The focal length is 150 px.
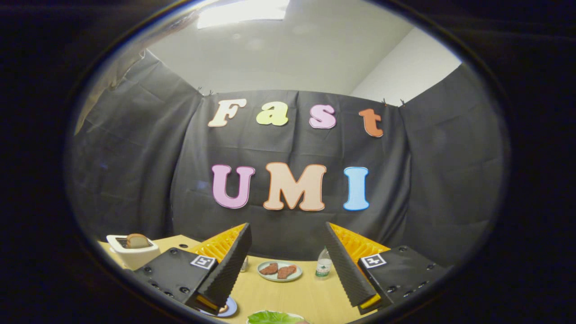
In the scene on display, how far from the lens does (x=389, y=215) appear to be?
0.74 metres

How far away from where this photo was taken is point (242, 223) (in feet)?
2.54

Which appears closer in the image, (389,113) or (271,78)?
(389,113)

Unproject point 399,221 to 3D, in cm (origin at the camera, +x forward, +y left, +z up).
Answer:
(72.5, -71.5, -41.1)

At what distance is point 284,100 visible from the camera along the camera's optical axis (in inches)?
40.26

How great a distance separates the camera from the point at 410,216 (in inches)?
27.18

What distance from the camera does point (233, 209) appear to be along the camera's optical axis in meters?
0.80

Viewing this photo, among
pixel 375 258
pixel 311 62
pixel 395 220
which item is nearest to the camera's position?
pixel 375 258

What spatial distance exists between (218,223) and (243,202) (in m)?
0.24

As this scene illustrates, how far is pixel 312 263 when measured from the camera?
2.078 ft

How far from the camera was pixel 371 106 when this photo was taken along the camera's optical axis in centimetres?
100.9

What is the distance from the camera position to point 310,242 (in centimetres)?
74.2

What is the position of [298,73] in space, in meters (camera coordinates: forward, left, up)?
(1.855, -0.097, 1.697)

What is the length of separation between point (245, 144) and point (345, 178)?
671mm

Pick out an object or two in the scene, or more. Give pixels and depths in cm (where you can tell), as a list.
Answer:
- pale plate (280, 271): 50.0 cm
- wooden table (310, 292)
- small plate (225, 308)
- small shaker (244, 264)
- white toaster (133, 252)
- small clear bottle (322, 265)

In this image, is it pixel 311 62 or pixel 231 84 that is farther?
pixel 231 84

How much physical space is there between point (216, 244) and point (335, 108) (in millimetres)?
1150

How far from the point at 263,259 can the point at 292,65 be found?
2604 mm
